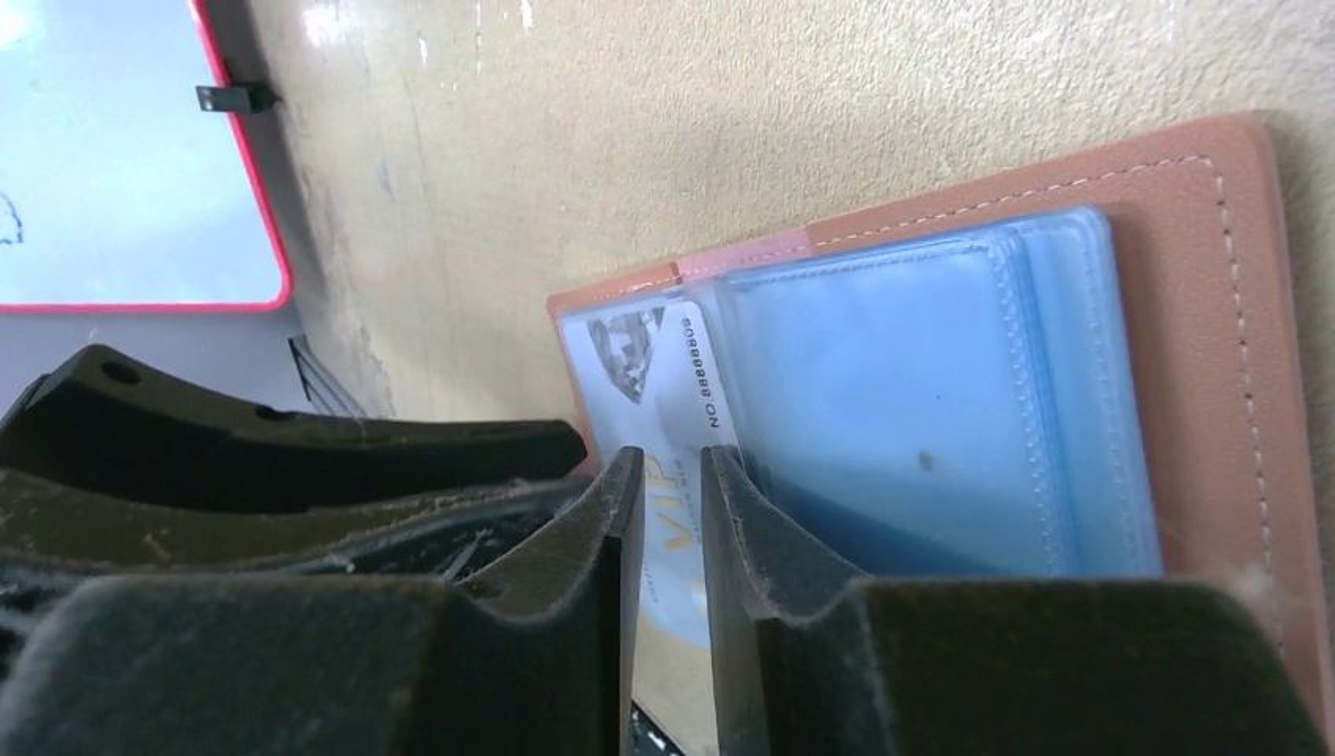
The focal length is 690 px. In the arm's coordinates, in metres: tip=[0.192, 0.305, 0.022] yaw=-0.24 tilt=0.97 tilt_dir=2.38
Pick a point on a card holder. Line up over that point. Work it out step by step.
Card holder: at (929, 369)
Going straight down, the gripper lands at: (715, 441)
Offset right in the image ≈ 0.050 m
Offset up in the image ≈ 0.038 m
Image right, in the arm's axes = (cos(yaw), sin(yaw)) = (cos(-0.24), sin(-0.24)) = (0.971, -0.238)
Image up, in the arm's axes = (-sin(yaw), cos(yaw)) = (0.238, 0.971)
Move = offset right × image right + offset up × image up = 0.050 × (0.971, -0.238) + 0.038 × (0.238, 0.971) = (0.058, 0.025) m
Target = tip + move = (0.192, 0.305) + (0.058, 0.025) = (0.250, 0.330) m
Length of the move = √(0.058² + 0.025²) = 0.063 m
Already lined up (within 0.02 m)? 0.063 ≥ 0.02, so no
